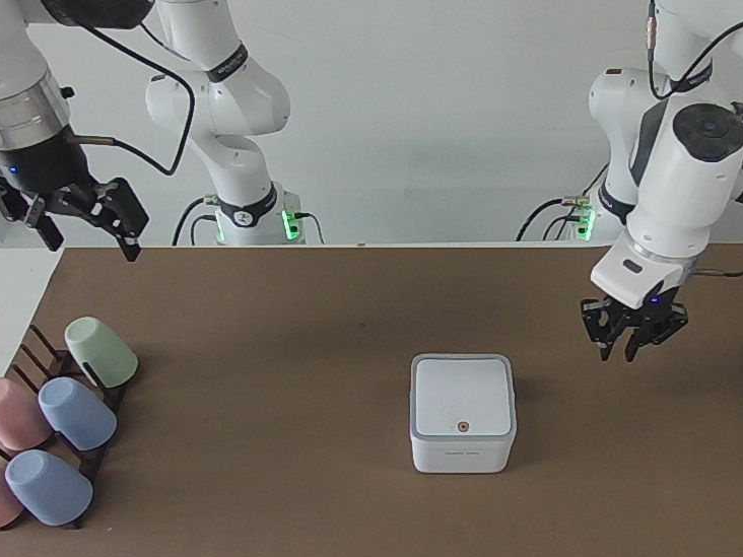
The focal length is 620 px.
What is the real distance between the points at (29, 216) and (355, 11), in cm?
109.5
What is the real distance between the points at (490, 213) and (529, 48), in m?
0.545
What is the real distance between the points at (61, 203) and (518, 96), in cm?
132.0
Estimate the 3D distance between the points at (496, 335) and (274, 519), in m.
0.489
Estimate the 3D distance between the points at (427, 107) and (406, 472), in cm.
113.0
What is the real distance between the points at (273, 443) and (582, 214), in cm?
88.1
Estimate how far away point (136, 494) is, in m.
0.927
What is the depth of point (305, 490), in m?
0.939
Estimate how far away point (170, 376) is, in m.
1.053
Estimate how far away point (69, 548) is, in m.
0.878
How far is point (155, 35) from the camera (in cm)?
99.9
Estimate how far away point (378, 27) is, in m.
1.503
